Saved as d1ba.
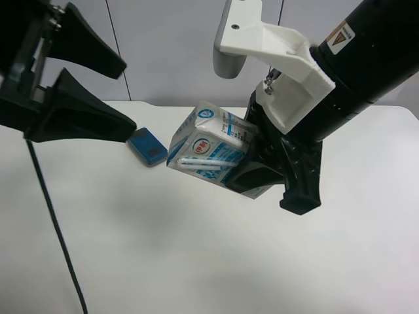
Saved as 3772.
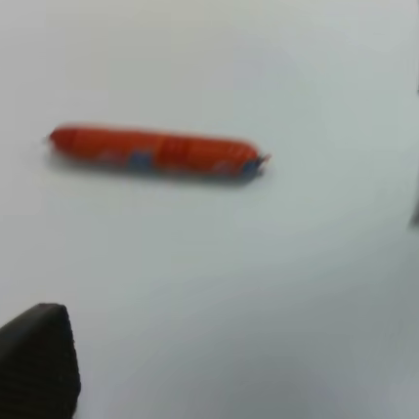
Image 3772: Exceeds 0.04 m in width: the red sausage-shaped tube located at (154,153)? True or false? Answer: false
